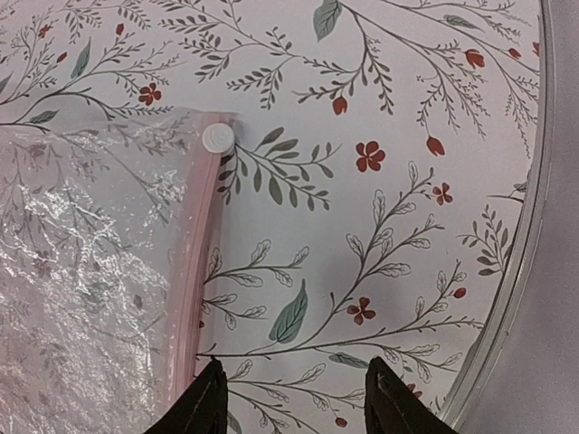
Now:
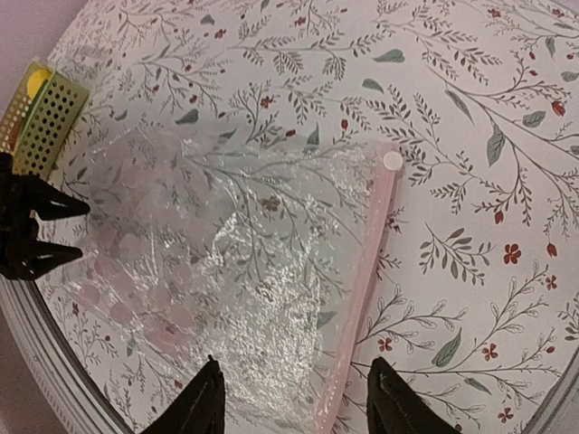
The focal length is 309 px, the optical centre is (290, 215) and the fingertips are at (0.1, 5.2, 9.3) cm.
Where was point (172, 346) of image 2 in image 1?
out of view
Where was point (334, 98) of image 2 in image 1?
[112, 4]
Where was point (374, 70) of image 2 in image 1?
out of view
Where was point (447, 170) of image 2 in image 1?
[252, 53]
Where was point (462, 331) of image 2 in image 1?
[307, 285]
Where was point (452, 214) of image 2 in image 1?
[263, 110]
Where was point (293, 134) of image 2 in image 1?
[64, 57]
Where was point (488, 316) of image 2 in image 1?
[347, 257]
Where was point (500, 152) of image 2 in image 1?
[335, 22]
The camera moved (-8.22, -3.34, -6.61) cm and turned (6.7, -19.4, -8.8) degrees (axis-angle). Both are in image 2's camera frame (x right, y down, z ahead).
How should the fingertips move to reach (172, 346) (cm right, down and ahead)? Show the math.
Match in image 1: out of view, so can't triangulate
Depth by eye ~ 27.7 cm
Right of the camera ~ -12.0 cm
Down from the camera ~ 13.3 cm
From the fingertips = (right, down, depth) - fingertips = (-12.0, 13.3, 27.7) - (0.1, 5.2, 9.3) = (-12.1, 8.1, 18.4) cm
Would closing now pinch that exact spot? no
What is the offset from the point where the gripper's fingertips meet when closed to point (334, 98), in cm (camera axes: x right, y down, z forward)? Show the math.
Match in image 1: (112, 4)
Lens distortion: too large to triangulate
Depth by eye ~ 27.2 cm
Right of the camera ~ 4.0 cm
Down from the camera ~ -10.9 cm
From the fingertips = (right, down, depth) - fingertips = (4.0, -10.9, 27.2) - (0.1, 5.2, 9.3) = (3.9, -16.1, 17.9) cm
Would closing now pinch that exact spot? no
